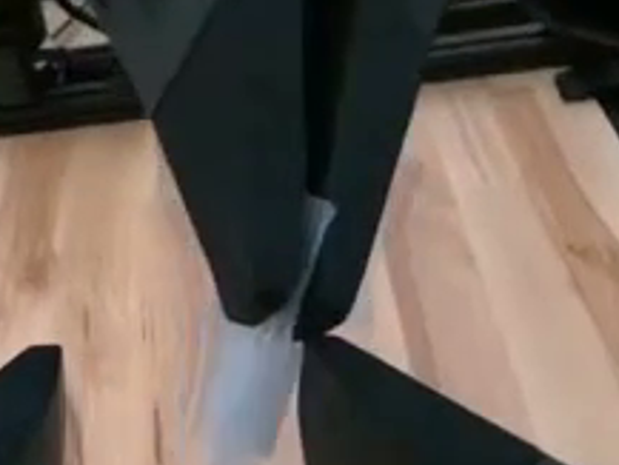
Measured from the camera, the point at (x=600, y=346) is 458 millimetres away.
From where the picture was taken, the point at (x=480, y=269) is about 497 millimetres away.
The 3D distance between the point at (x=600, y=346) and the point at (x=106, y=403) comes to 228 millimetres.
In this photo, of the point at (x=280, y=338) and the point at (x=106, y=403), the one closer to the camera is the point at (x=280, y=338).
